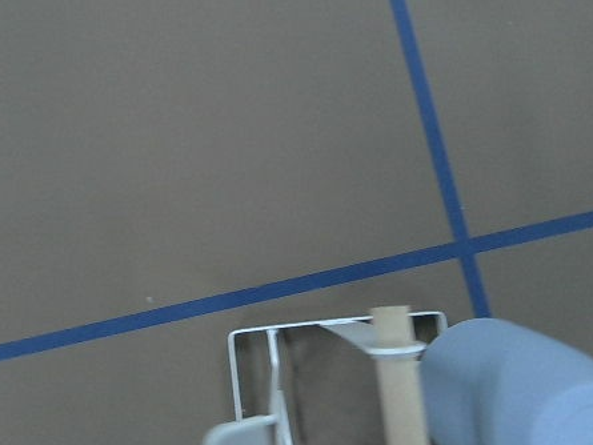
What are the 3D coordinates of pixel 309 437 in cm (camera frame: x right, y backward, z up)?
(0.8, -37.6, -13.1)

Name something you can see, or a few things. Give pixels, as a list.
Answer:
- cup [535, 427]

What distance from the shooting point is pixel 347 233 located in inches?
15.79

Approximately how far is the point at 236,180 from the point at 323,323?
0.108 m

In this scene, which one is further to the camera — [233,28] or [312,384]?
[233,28]

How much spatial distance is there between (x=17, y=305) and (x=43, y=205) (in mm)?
67

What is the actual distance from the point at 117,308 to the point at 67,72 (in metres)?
0.162

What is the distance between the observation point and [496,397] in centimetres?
23.4

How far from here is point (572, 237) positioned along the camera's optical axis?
405 millimetres

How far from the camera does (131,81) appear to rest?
409 mm

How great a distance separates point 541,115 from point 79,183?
1.000 ft

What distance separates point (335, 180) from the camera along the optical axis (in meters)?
0.405

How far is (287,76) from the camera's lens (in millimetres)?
412

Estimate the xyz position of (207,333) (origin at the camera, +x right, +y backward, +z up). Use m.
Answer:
(-0.057, -0.391, -0.071)

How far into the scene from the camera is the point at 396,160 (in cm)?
40.7

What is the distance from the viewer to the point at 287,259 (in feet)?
1.306
